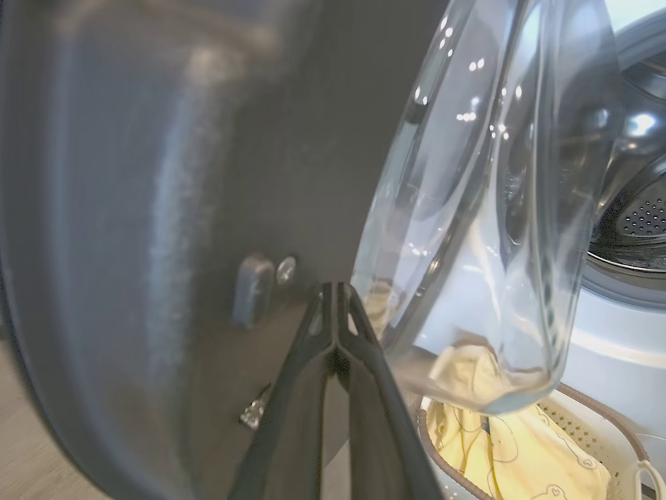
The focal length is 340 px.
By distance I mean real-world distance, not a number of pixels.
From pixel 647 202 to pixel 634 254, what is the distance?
6.7 cm

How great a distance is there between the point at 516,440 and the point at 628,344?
0.196m

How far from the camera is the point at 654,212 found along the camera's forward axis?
14.55 inches

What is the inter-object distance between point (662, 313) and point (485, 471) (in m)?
0.300

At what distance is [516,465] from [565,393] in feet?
0.452

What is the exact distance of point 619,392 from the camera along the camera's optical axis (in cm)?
45.7

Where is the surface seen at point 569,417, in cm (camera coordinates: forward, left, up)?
(49.6, -35.4, -25.1)

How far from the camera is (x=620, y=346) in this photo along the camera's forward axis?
1.440ft

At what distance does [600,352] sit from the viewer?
45.0 cm

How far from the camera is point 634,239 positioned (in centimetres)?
39.4

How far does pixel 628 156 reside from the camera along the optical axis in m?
0.360

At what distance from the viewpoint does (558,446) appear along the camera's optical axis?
452mm

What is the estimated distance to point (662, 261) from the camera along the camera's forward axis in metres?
0.384

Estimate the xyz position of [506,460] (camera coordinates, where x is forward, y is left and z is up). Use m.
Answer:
(0.447, -0.232, -0.282)

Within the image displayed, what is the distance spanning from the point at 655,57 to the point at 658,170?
0.121 meters

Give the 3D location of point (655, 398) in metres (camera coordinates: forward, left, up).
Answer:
(0.431, -0.431, -0.198)

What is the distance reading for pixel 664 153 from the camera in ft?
1.122
